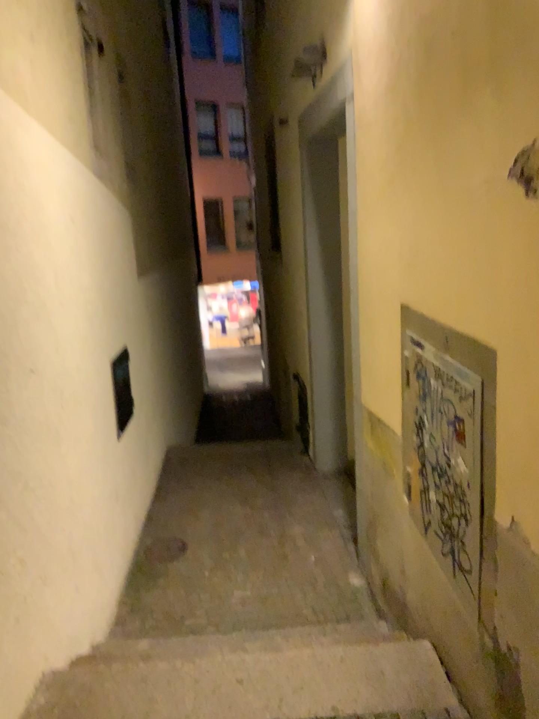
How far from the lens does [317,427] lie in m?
4.71

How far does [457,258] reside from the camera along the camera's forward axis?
1594mm

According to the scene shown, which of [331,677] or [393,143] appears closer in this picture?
[331,677]

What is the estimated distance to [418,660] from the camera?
6.82 ft

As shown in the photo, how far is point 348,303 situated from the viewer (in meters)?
3.72

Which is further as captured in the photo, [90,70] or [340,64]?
[90,70]

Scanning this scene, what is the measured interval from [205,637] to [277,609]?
94 cm

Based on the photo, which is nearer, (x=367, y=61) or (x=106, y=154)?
(x=367, y=61)

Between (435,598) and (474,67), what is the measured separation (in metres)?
1.65

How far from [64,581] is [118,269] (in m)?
2.19

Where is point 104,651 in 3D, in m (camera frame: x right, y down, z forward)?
(-0.62, 1.13, 2.26)

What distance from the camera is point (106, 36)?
3760mm

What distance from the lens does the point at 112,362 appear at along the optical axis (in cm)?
365

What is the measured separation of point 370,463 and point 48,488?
1574 mm

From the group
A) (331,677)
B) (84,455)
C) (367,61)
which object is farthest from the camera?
(84,455)

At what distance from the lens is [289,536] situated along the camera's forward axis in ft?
13.3

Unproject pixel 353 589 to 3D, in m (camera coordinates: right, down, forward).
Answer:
(0.47, 1.32, 3.33)

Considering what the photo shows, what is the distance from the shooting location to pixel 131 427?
13.9ft

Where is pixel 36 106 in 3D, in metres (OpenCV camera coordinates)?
(-0.93, -0.98, 2.41)

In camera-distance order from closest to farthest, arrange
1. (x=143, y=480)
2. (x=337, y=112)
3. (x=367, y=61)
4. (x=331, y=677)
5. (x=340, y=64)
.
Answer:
(x=331, y=677) < (x=367, y=61) < (x=340, y=64) < (x=337, y=112) < (x=143, y=480)

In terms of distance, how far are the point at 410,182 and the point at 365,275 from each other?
2.89 ft

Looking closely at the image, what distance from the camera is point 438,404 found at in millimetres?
1856

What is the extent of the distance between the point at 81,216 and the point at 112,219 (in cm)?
79
